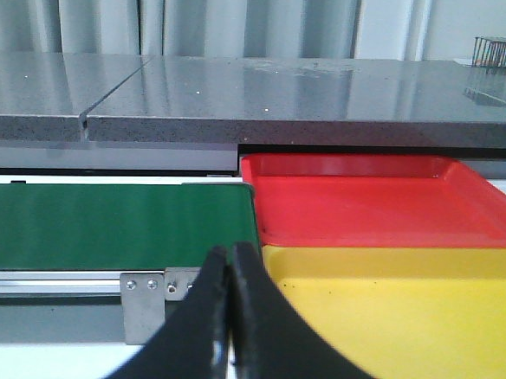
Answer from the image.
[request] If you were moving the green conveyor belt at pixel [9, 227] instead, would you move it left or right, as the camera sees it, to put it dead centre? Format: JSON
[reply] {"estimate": "right"}
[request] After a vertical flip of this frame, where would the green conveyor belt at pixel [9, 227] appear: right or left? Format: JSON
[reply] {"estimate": "left"}
